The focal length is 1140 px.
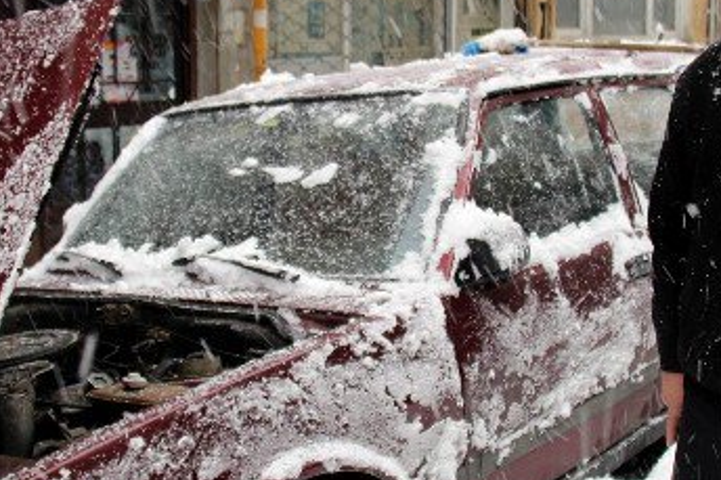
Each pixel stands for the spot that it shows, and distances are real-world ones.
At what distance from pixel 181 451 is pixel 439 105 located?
1571 mm

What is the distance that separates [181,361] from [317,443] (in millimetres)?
740

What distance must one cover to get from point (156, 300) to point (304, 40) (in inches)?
296

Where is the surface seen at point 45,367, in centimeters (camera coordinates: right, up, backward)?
(-87, -35, -311)

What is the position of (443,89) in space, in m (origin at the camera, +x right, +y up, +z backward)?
(0.26, 0.48, -3.63)

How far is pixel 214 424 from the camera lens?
2.50 m

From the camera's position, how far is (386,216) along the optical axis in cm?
331

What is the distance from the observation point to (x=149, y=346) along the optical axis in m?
3.51

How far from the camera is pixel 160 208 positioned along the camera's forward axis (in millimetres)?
3723

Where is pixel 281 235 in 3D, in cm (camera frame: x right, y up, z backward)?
(-24, 1, -341)

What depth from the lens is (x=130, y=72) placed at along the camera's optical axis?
28.9 ft

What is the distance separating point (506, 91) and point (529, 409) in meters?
1.02

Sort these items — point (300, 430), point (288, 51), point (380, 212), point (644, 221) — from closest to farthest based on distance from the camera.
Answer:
point (300, 430) < point (380, 212) < point (644, 221) < point (288, 51)

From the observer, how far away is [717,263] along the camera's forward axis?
2301 mm

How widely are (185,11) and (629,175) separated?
19.0ft

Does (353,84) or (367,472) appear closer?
(367,472)

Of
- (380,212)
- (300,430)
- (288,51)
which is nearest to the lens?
(300,430)

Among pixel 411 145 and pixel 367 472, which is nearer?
pixel 367 472

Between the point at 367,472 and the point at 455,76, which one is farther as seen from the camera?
the point at 455,76

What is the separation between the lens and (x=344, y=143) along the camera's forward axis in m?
3.58

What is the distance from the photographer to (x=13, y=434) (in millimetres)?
2890

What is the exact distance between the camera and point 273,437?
8.54 ft

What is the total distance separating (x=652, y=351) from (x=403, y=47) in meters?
8.12
